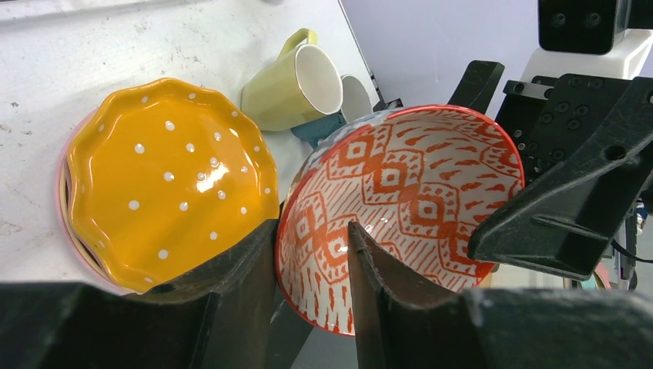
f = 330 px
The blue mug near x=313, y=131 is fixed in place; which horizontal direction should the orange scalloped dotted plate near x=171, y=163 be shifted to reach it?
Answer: Right
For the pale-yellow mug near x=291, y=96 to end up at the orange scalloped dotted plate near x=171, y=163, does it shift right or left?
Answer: Left
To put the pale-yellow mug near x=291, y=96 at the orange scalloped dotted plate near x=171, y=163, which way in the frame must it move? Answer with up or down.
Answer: Down
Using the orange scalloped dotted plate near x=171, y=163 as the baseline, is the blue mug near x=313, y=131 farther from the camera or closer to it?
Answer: Farther
